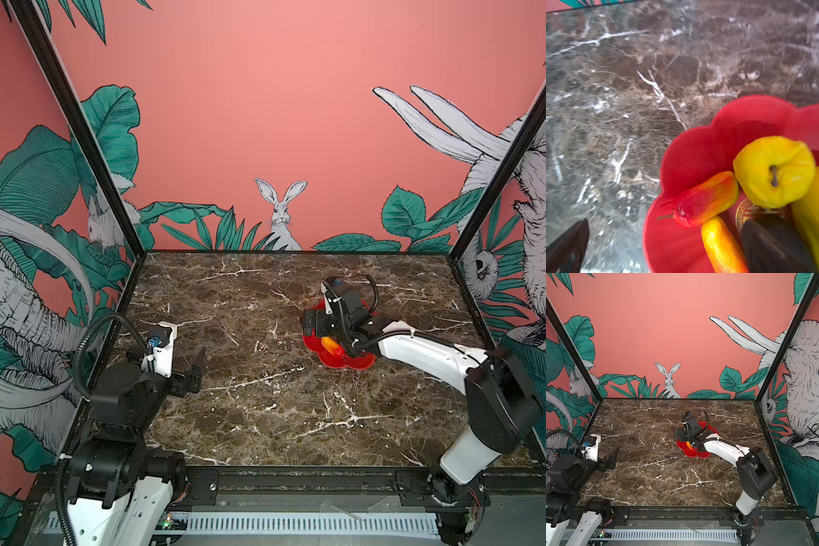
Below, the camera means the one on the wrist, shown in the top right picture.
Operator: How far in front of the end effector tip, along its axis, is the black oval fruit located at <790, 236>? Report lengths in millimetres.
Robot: 22 mm.
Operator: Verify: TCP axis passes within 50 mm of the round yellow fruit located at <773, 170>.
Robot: No.
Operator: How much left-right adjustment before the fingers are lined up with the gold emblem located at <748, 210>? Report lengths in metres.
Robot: Right by 0.103 m.
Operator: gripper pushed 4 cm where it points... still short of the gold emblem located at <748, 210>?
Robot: Yes.
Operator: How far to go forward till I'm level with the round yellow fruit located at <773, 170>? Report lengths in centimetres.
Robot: 4.7 cm.
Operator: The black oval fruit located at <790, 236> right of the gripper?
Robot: Yes.
